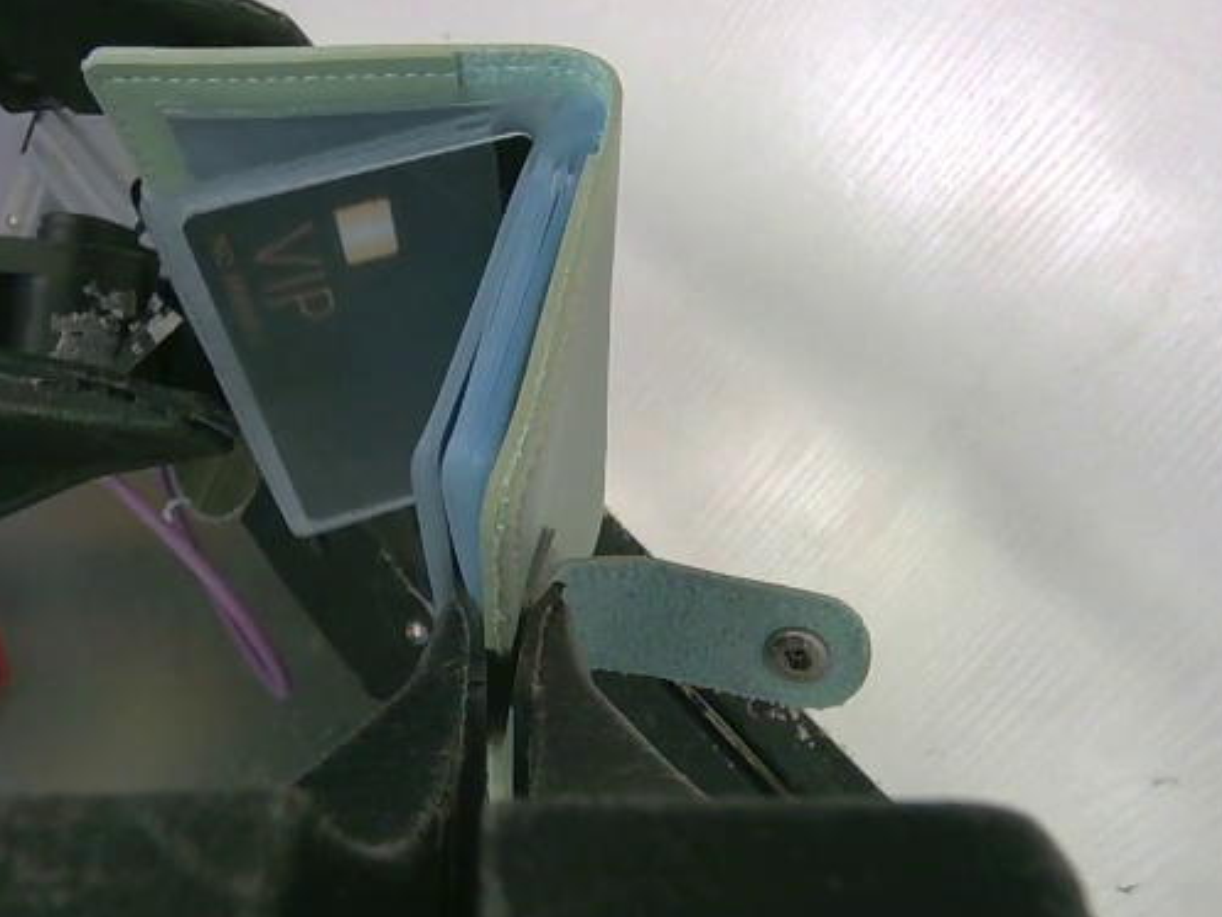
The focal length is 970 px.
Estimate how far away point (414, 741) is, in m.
0.090
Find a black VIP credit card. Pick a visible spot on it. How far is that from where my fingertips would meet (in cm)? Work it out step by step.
Where the fingertips would meet: at (515, 622), depth ~ 14.9 cm
Black VIP credit card: at (342, 281), depth ~ 15.0 cm
Forward = object depth - fingertip depth = 15.0 - 14.9 = 0.1 cm
Right of the fingertips ~ -2.7 cm
Down from the fingertips ~ -5.3 cm
Distance = sqrt(forward**2 + right**2 + down**2) = sqrt(0.1**2 + (-2.7)**2 + (-5.3)**2) = 5.9 cm
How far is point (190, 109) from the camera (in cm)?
14.0
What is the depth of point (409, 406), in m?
0.163
